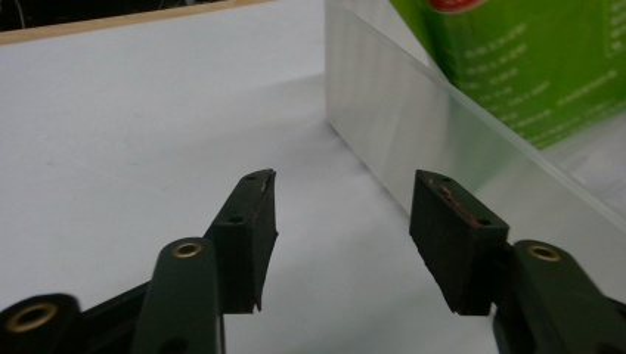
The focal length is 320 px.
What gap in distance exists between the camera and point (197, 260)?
65mm

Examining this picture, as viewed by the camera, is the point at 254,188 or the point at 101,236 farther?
the point at 101,236

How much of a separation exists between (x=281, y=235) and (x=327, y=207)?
3.4 centimetres

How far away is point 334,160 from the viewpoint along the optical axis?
223 millimetres

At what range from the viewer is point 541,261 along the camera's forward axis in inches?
2.50

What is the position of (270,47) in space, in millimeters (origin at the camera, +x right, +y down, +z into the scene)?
(-42, -127, 315)

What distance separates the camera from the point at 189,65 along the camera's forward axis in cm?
28.6

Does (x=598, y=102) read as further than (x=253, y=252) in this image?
Yes

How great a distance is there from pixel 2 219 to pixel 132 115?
101mm

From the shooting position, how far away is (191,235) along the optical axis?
0.592 feet

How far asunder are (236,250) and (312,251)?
108mm

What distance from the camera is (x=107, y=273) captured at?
0.164 metres

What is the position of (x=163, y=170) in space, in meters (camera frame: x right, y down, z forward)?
(-0.098, -0.005, 0.209)

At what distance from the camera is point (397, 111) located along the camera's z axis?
162 millimetres

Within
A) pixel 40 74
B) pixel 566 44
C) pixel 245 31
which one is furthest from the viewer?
pixel 245 31

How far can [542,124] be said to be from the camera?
0.495 ft

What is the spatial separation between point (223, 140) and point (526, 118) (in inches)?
7.15

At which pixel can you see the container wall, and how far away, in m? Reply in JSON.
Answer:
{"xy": [399, 117], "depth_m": 0.163}

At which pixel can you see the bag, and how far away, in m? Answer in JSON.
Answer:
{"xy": [532, 59], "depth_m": 0.126}
